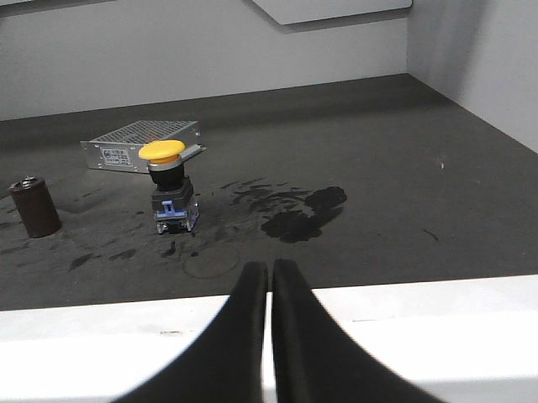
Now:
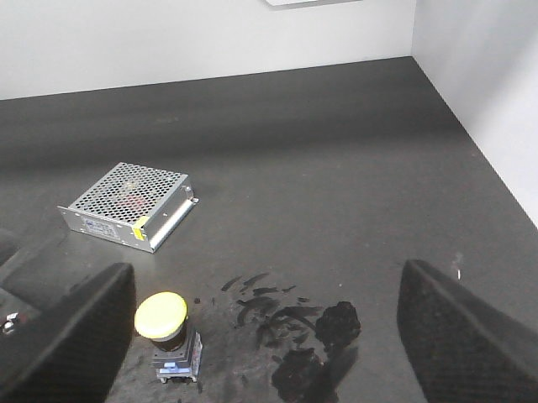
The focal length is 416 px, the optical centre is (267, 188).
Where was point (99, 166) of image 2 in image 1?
hidden
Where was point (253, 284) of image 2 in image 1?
[250, 183]
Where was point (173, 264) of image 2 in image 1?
hidden
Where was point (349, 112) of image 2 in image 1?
[348, 102]
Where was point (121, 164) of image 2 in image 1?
[140, 121]
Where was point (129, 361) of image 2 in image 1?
[129, 226]
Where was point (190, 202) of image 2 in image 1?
[198, 147]
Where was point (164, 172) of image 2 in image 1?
[176, 122]
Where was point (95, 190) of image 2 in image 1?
[115, 133]
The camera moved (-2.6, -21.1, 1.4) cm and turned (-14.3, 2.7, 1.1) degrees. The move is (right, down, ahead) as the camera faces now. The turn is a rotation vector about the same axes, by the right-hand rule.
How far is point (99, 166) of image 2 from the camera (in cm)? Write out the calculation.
Match in image 1: hidden, so can't triangulate
Estimated depth ≈ 62.3 cm
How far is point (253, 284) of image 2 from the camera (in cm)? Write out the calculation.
Match in image 1: (250, 183)
Lens distortion: small
Corrected for the turn = (250, 183) rotated by (14.3, -2.7, -1.1) degrees = (228, 77)
Parallax in y = 77 − 284 = -207 px
Pixels from centre = 77 − 188 = -111 px
Depth = (focal length × move down − pixels from centre × move ahead) / parallax = (416 × (-21.1) − (-111) × 1.4) / (-207) = (-8777.6 − (-155.4)) / (-207) = -8622.2 / (-207) = 41.7 cm
